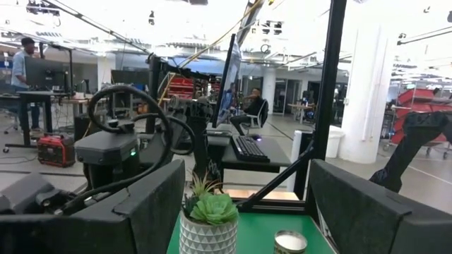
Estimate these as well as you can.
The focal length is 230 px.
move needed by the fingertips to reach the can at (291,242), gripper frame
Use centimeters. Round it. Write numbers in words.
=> Right twelve centimetres, down thirty-two centimetres and forward twenty-six centimetres.
